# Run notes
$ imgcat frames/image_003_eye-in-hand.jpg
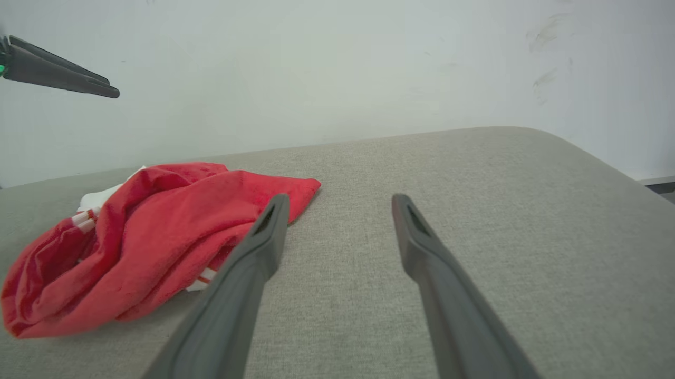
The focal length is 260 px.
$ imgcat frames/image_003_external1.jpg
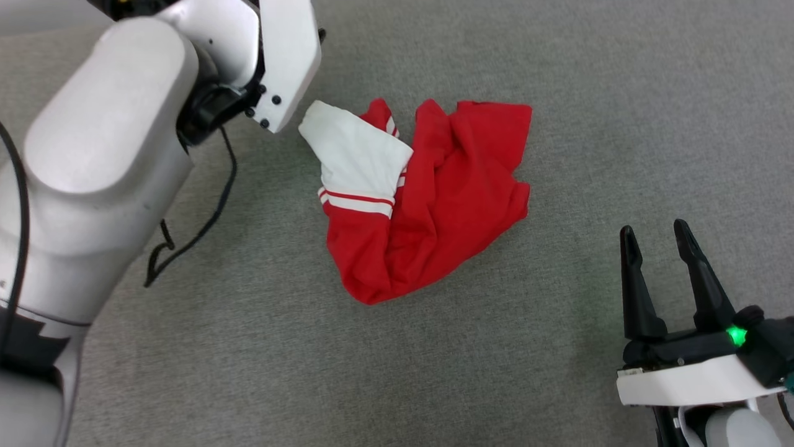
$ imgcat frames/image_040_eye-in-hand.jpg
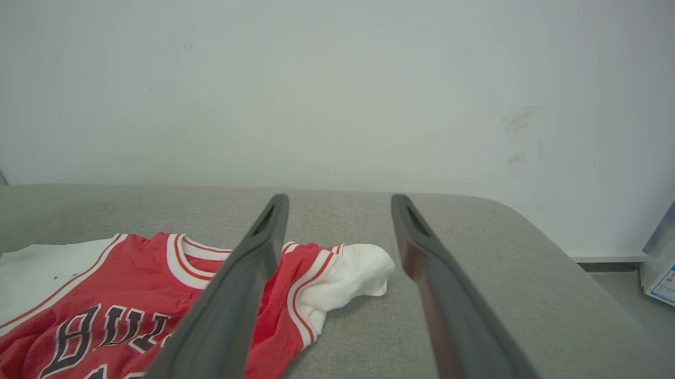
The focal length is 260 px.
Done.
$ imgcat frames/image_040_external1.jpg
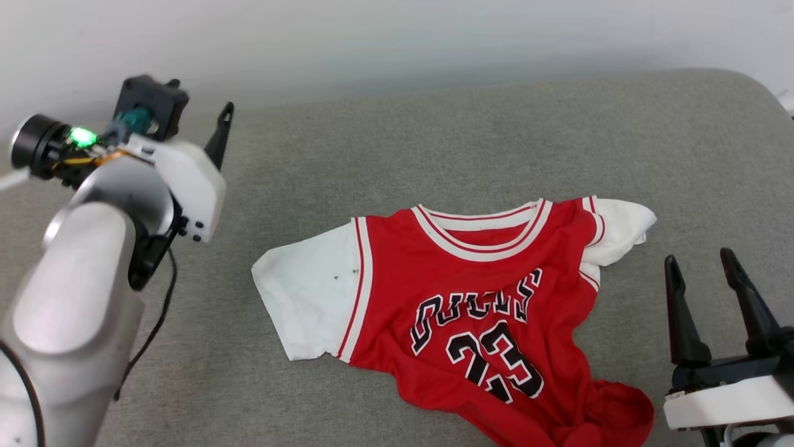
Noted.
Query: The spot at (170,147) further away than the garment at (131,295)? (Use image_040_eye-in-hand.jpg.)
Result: Yes
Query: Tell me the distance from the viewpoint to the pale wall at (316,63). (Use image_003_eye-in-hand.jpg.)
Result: 19.9 in
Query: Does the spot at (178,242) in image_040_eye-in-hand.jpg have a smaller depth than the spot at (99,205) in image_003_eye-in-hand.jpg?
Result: No
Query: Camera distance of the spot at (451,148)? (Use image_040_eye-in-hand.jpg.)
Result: 24.0 in
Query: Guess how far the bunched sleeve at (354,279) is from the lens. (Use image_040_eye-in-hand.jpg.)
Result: 9.2 in
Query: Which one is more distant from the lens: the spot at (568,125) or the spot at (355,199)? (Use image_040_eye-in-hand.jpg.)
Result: The spot at (568,125)
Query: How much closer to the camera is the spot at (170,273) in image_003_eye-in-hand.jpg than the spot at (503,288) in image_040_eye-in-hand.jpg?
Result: 4.6 in
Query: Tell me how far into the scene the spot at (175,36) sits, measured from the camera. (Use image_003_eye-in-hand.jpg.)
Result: 18.7 in
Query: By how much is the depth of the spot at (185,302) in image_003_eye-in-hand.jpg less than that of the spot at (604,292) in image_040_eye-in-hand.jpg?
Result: 3.7 in
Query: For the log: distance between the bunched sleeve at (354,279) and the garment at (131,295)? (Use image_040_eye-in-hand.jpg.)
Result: 7.6 in
